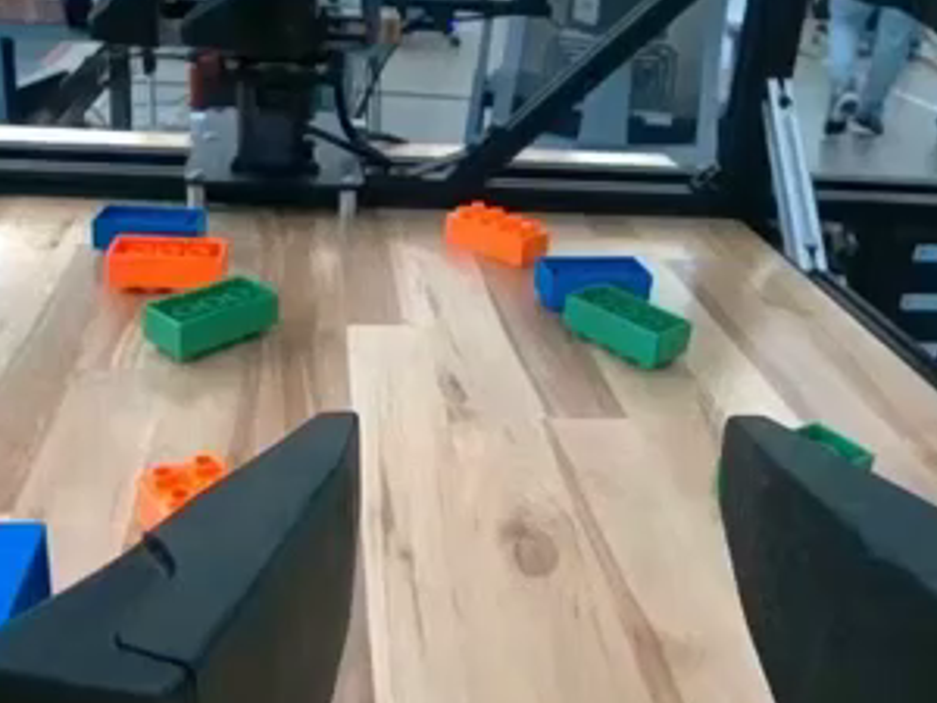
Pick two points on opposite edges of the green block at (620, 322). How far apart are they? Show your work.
Actual size ≈ 6.8 cm
Opposite edges: (571, 299), (681, 351)
Apparent size = sqrt((681 - 571)^2 + (351 - 299)^2) = 122 px
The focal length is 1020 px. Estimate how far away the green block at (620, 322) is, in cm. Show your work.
Distance from the camera = focal length * actual size / apparent size = 1020 * 6.8 / 122 = 56.9 cm
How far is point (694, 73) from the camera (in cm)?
202.5
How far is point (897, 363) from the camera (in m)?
0.574
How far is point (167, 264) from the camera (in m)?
0.574
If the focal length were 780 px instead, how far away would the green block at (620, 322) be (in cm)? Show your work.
Distance from the camera = focal length * actual size / apparent size = 780 * 6.8 / 122 = 43.5 cm
